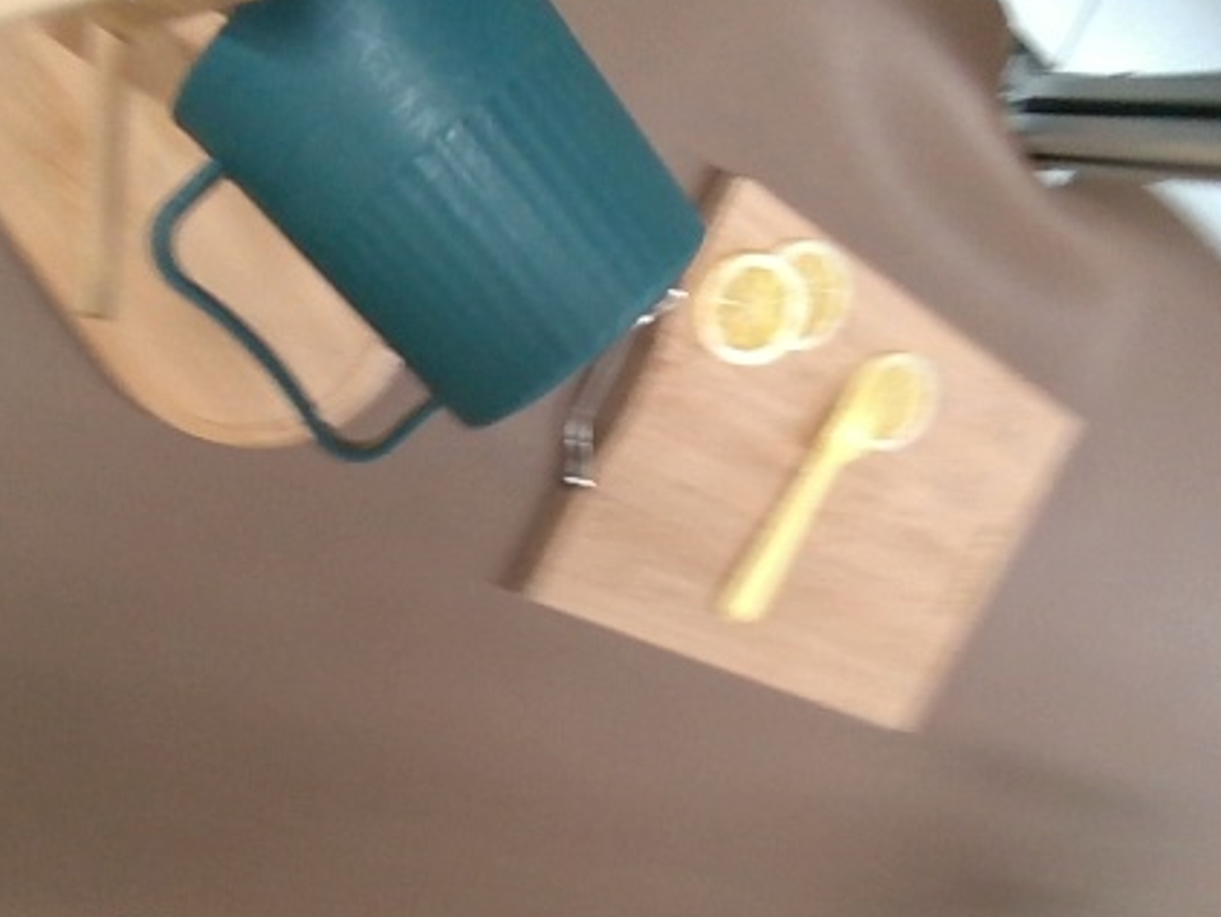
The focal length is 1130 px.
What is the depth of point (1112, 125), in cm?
59.1
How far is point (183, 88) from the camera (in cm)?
22.4
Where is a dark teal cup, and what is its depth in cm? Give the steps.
Position in the image: (403, 108)
Edges: (260, 0), (539, 395)
Apparent size = √((539 − 260)² + (395 − 0)²) = 484 px
Actual size ≈ 9.7 cm
Depth = focal length × actual size / apparent size = 1130 × 9.7 / 484 = 22.6 cm
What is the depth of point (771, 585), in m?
0.658
